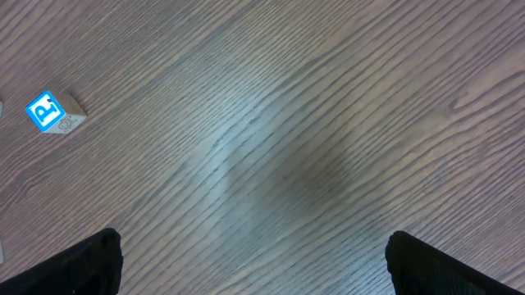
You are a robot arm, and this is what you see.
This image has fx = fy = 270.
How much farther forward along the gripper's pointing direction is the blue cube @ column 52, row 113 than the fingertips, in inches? 6.5 inches
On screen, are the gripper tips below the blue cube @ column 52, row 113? yes
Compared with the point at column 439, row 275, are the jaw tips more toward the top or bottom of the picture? top
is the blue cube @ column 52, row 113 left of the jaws yes
